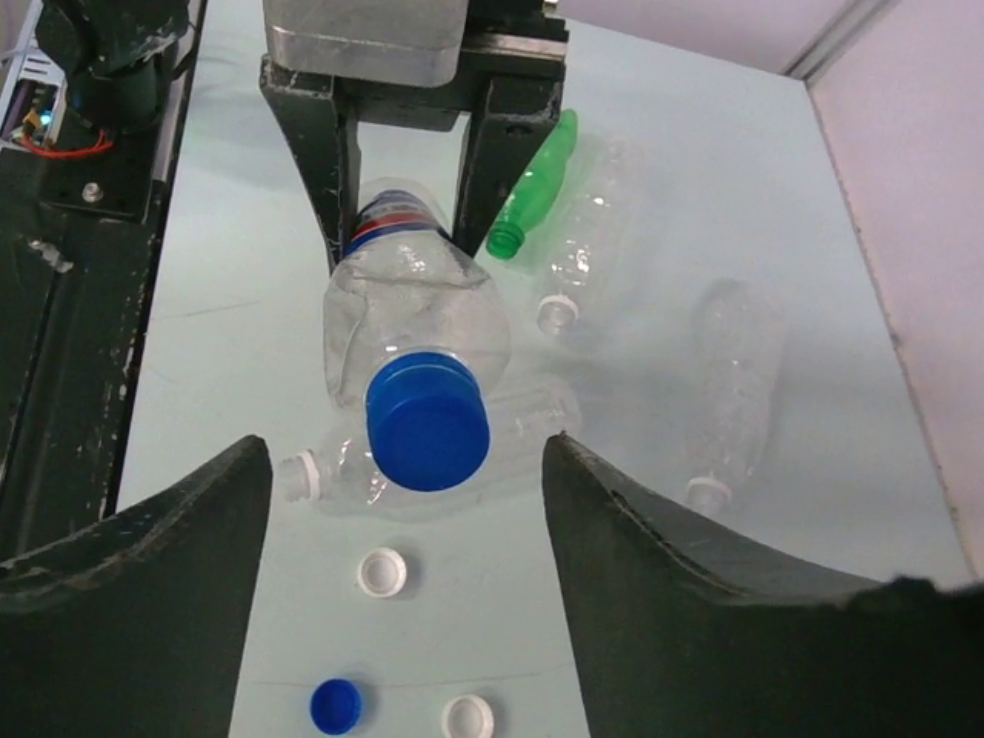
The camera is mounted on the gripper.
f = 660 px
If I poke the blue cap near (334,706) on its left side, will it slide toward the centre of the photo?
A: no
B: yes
B
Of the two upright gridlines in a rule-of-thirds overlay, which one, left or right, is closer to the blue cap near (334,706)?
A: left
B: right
A
